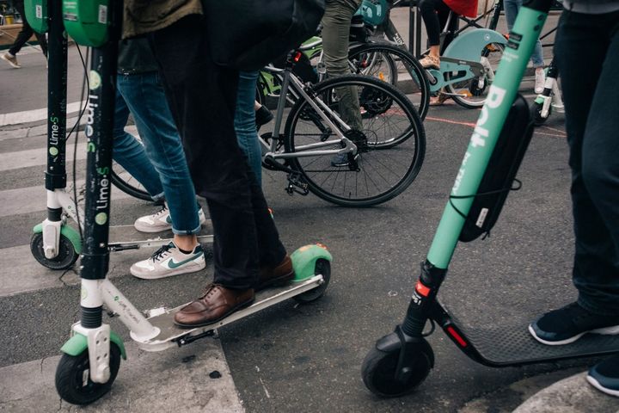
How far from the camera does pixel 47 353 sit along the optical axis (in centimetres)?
260

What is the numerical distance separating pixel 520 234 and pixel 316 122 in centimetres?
135

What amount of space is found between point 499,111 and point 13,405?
73.2 inches

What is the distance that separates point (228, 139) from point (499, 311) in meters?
1.32

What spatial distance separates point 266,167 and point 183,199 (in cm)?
97

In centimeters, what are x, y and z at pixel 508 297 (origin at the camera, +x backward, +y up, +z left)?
(-279, -39, -85)

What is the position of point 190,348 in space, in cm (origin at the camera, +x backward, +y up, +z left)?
(-253, -55, 46)

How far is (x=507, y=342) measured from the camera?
7.35 ft

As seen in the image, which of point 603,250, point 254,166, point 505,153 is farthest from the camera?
point 254,166

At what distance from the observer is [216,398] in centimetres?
221

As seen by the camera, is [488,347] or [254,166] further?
[254,166]

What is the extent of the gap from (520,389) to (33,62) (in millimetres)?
11596

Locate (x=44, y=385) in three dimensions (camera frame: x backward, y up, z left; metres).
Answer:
(-2.35, -0.65, 0.96)

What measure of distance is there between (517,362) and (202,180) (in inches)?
48.5

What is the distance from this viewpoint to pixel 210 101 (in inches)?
86.0

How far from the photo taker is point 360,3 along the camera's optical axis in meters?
4.62

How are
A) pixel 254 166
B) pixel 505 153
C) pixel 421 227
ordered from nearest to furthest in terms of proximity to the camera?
1. pixel 505 153
2. pixel 254 166
3. pixel 421 227

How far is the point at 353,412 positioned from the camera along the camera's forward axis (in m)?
2.09

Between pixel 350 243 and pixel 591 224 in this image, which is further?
pixel 350 243

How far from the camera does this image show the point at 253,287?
251cm

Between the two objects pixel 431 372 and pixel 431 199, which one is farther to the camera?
pixel 431 199

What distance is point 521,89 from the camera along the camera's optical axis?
7473 millimetres

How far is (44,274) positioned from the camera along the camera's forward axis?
332cm
